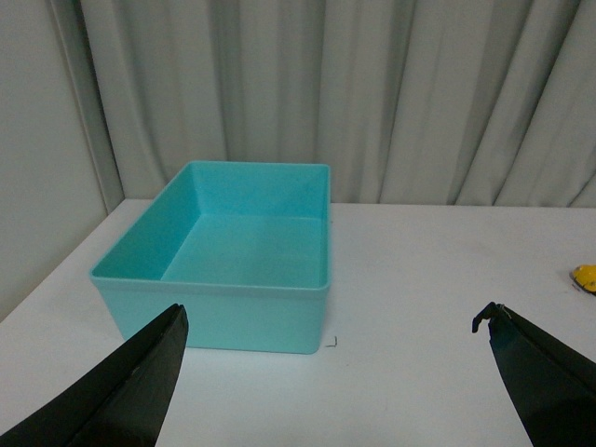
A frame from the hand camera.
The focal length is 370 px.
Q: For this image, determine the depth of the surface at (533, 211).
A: 713mm
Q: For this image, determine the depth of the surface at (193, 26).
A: 532mm
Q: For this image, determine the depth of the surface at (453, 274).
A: 538mm
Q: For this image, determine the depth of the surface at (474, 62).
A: 551mm
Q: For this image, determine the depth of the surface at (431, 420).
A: 346mm
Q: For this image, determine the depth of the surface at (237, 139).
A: 633mm
